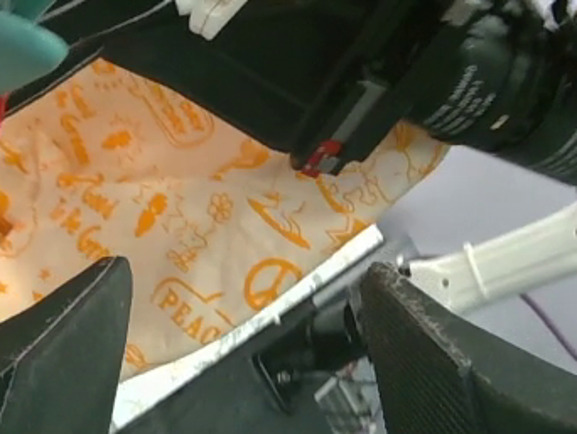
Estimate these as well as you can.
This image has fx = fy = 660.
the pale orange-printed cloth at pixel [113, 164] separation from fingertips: 26.5 centimeters.
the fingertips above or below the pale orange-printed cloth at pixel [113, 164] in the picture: Below.
